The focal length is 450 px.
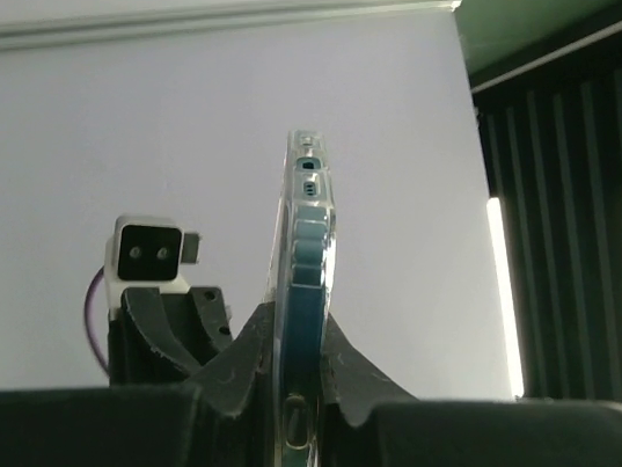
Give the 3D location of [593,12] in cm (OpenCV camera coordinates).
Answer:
(100.0, -78.2, 163.5)

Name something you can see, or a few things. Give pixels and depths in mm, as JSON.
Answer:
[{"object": "phone case", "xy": [280, 309], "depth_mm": 100}]

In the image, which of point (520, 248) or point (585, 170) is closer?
point (585, 170)

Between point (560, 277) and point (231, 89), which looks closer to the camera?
point (231, 89)

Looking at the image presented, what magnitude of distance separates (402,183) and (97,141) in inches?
20.92

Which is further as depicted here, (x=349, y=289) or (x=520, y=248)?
(x=520, y=248)

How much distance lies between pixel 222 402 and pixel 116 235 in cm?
25.1

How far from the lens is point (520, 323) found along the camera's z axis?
2.481m

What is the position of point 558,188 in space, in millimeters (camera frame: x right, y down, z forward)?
(1131, -205, 2073)

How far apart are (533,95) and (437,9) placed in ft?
4.797

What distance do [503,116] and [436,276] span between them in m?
1.743

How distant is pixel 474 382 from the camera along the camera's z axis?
2.962ft

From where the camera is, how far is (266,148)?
79.2cm

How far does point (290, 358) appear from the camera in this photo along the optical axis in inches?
3.88

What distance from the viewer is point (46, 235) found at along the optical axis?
0.698 m

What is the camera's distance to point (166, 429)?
3.8 centimetres

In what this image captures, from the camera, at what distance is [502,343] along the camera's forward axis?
916mm

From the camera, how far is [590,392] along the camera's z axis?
2.113 m
